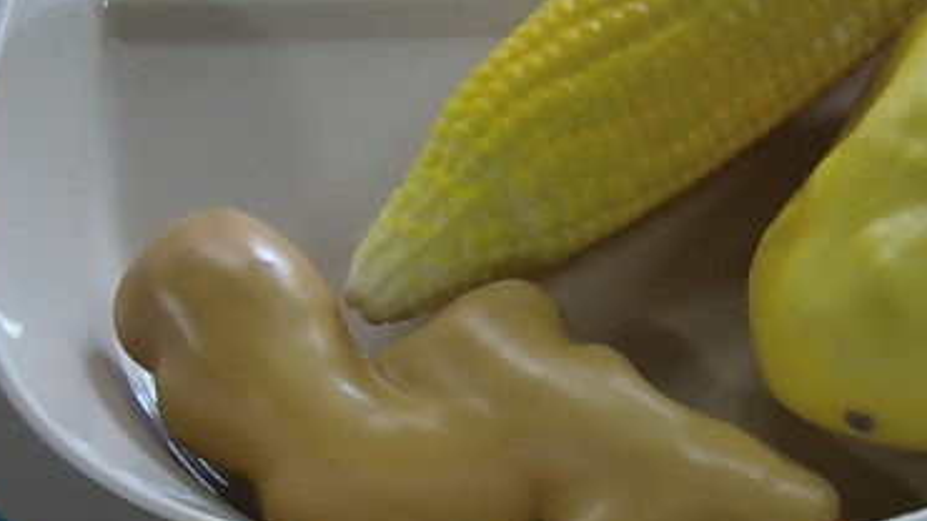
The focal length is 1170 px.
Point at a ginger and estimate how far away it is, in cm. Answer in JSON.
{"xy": [487, 429], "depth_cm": 18.7}
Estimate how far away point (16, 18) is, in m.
0.225
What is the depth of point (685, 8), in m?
0.207
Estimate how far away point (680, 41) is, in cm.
20.7
